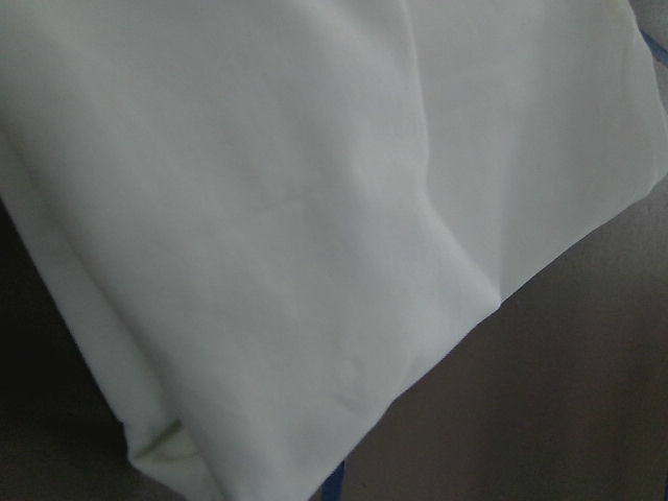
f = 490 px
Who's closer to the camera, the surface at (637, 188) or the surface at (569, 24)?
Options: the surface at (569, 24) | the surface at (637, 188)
the surface at (569, 24)
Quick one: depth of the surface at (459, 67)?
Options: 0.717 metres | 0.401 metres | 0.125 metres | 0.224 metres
0.224 metres
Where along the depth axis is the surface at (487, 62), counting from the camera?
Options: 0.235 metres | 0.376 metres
0.235 metres
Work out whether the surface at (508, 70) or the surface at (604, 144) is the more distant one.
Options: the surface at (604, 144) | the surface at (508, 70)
the surface at (604, 144)
